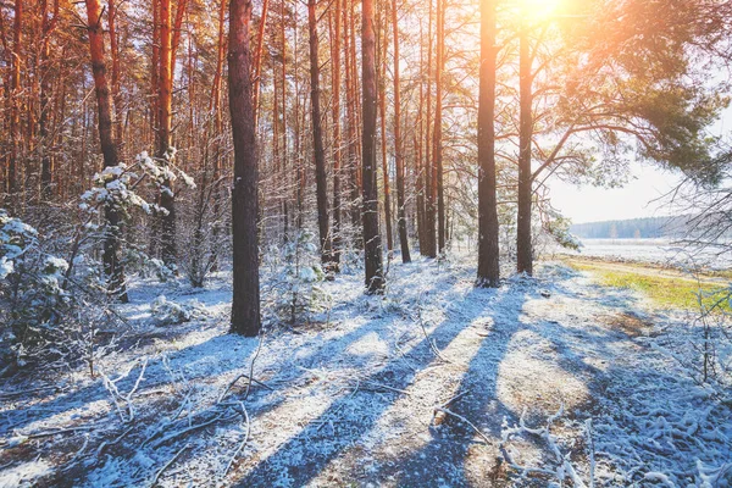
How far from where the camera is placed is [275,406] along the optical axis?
2.63 metres

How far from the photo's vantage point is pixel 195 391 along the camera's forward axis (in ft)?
9.33

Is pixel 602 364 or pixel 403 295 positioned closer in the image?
pixel 602 364

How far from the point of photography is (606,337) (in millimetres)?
4363

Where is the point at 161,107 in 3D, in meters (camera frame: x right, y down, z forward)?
(-4.74, -3.15, 7.55)

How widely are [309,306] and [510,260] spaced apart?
9670 millimetres

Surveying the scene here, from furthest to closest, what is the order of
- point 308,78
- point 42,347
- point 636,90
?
point 308,78 > point 636,90 > point 42,347

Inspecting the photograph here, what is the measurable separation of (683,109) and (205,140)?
10.8 meters

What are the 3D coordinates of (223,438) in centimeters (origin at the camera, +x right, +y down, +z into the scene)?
(-96, 132, 221)

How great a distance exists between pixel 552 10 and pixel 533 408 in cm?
713

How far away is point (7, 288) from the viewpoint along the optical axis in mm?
3059

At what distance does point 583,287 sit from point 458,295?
3.78 m

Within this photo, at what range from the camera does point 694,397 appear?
268cm

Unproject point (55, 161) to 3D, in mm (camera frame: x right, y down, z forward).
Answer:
(-11457, -3039, 12023)

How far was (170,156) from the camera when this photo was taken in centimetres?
424

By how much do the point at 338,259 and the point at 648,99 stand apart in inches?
319

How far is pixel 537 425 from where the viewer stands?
2.48 meters

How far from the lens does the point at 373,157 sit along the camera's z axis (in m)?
6.29

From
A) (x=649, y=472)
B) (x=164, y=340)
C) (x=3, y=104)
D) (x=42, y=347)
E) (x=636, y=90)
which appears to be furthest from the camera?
(x=3, y=104)

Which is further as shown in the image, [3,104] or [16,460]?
[3,104]

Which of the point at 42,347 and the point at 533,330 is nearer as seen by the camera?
the point at 42,347

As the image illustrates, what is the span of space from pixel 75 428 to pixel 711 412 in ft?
15.3

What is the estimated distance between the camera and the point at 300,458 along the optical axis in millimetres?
2059
